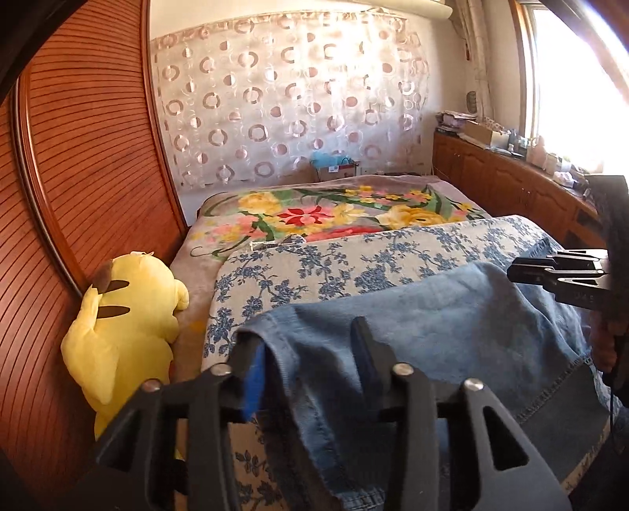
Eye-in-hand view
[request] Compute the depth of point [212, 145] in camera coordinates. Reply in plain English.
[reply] Point [212, 145] appears at a camera distance of 66 inches.
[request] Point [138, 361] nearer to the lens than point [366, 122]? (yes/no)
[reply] yes
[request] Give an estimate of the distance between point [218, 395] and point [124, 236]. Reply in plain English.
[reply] The actual distance between point [218, 395] and point [124, 236] is close to 31 inches.
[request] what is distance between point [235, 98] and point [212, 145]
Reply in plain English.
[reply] From point [235, 98] to point [212, 145] it is 17 inches.
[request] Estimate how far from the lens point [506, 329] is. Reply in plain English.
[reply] In camera coordinates, point [506, 329] has a depth of 6 inches.
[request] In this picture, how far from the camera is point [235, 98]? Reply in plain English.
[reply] From where the picture was taken, point [235, 98] is about 58 inches away.
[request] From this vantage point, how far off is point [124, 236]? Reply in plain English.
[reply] The camera sees point [124, 236] at a depth of 23 inches.
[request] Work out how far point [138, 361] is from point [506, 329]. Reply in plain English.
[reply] Point [138, 361] and point [506, 329] are 21 inches apart.
